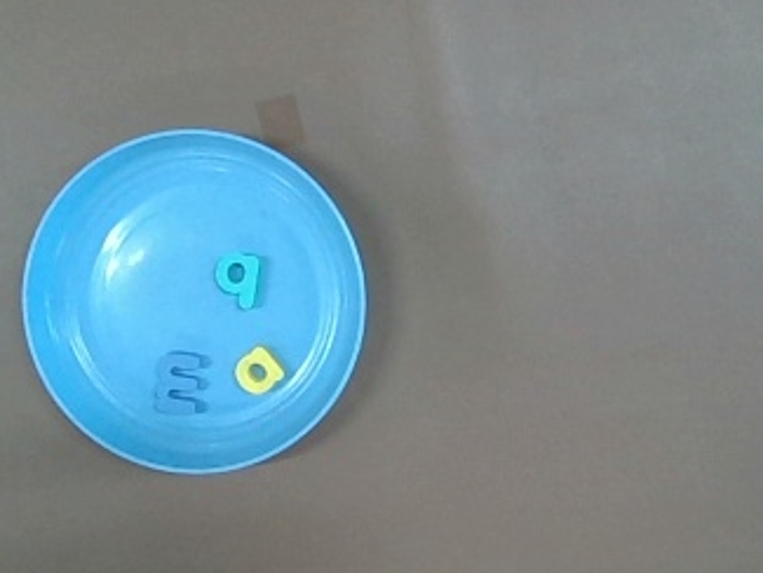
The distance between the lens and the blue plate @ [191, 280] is 0.54 m.
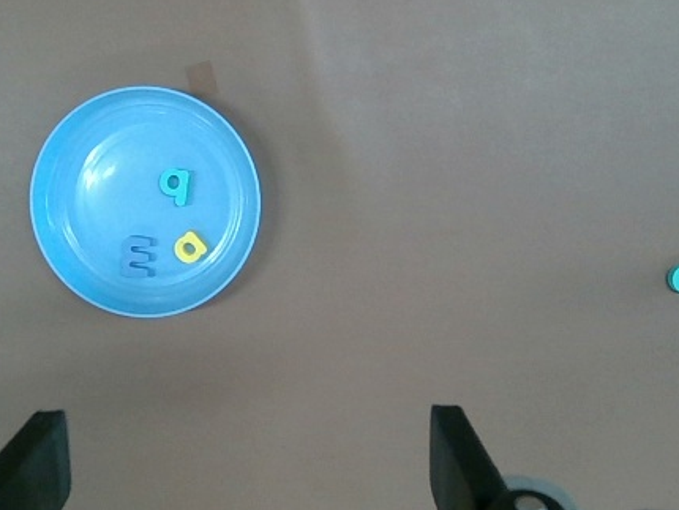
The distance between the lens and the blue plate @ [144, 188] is 0.54 m.
